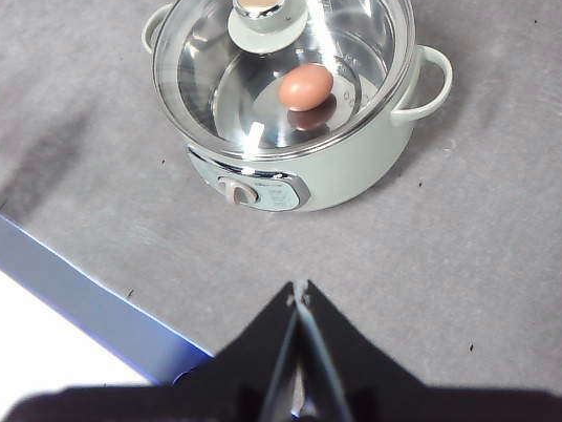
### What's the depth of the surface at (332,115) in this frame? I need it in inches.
20.3

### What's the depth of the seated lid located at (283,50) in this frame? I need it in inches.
16.0

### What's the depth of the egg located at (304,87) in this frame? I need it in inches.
18.6

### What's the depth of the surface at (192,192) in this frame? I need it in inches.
21.6

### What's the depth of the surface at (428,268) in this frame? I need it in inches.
18.0

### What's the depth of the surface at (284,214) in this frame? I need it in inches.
20.2

